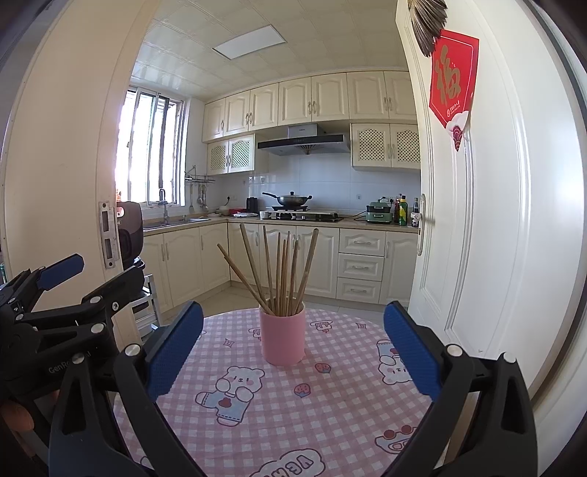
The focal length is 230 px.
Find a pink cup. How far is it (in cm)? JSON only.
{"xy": [282, 333], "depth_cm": 35.2}
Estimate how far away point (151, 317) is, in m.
0.913
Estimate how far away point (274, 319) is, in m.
0.347
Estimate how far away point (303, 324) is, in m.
0.374
